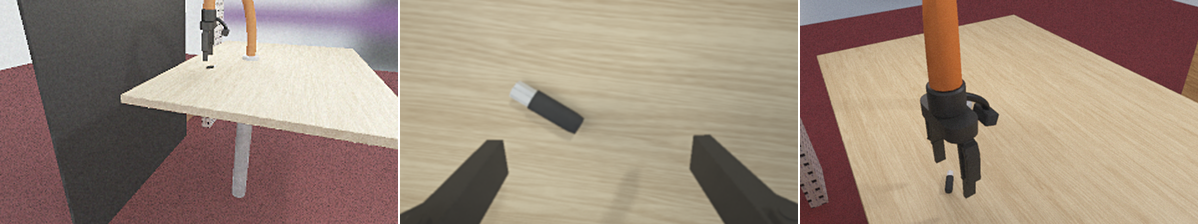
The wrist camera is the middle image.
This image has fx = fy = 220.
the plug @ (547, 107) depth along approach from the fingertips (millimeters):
44
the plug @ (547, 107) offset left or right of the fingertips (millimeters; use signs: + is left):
36
